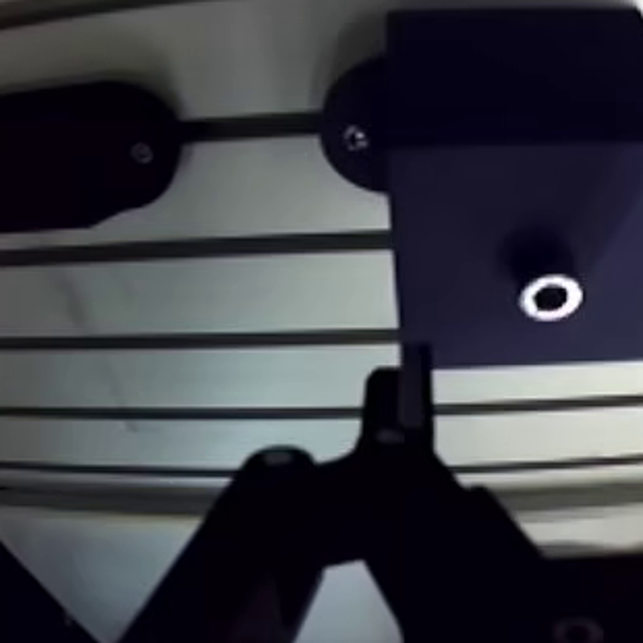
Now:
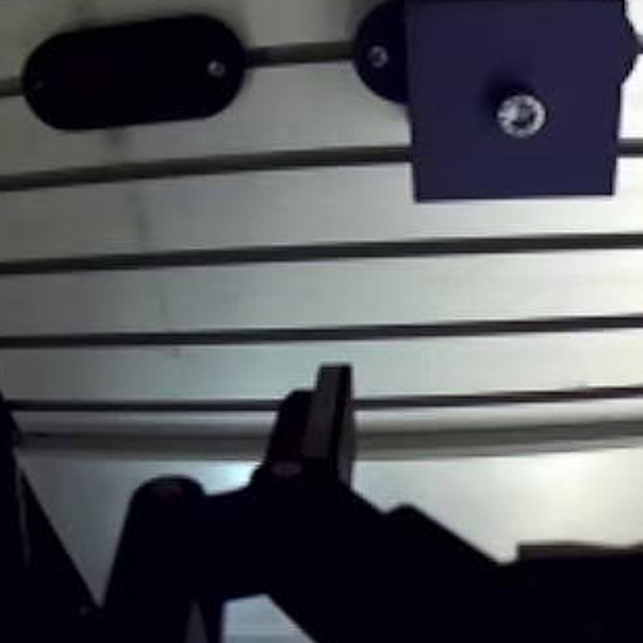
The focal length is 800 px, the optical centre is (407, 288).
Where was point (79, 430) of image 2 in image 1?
[41, 485]
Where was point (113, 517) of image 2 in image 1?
[92, 566]
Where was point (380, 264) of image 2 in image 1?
[364, 350]
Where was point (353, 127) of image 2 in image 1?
[323, 211]
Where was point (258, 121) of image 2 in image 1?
[203, 203]
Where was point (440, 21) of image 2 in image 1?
[440, 168]
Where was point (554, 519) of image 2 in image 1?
hidden
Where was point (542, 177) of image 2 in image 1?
[571, 342]
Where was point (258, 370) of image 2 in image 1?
[228, 443]
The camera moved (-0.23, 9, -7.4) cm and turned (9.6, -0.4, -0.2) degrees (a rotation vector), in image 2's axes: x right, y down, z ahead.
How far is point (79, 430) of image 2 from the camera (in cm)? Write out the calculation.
Same point in image 1: (41, 485)
Lens distortion: too large to triangulate
Depth by eye ≈ 45.9 cm
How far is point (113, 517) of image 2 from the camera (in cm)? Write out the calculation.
Same point in image 1: (92, 566)
Lens distortion: too large to triangulate
Depth by eye ≈ 48.8 cm
